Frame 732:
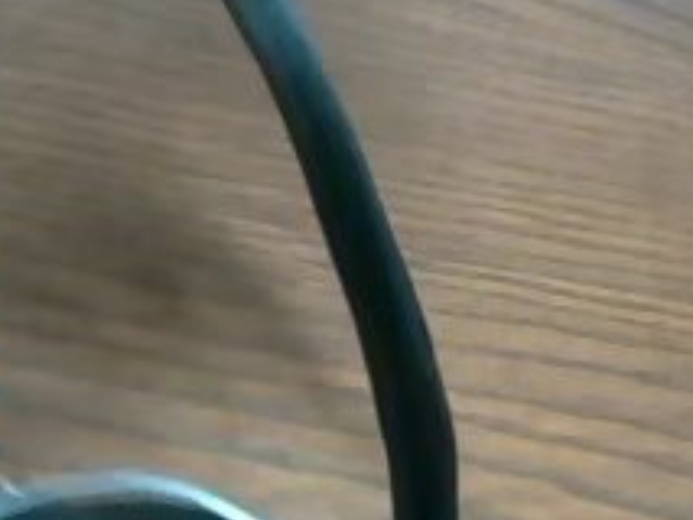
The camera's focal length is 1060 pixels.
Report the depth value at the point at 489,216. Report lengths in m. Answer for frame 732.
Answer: approximately 0.379 meters
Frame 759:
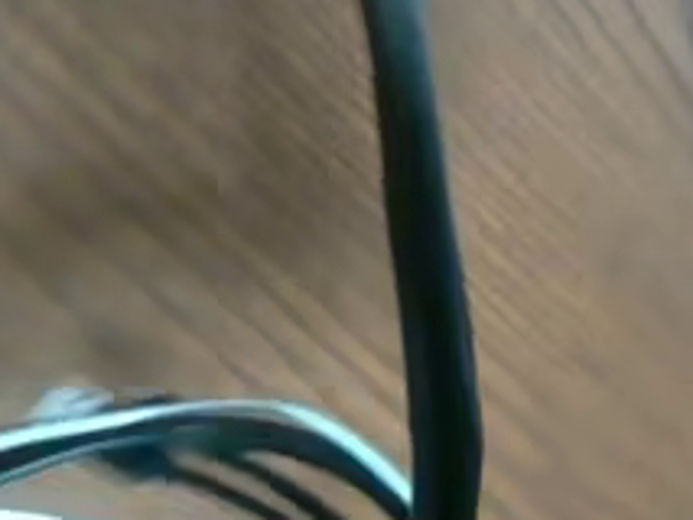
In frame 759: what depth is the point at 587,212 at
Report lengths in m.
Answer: approximately 0.404 meters
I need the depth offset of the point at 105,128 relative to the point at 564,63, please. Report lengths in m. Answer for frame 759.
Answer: approximately -0.081 meters
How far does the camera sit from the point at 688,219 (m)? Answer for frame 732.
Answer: approximately 0.405 meters
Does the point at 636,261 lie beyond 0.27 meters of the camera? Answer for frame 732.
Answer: yes
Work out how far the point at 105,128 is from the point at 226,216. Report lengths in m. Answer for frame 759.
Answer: approximately 0.044 meters
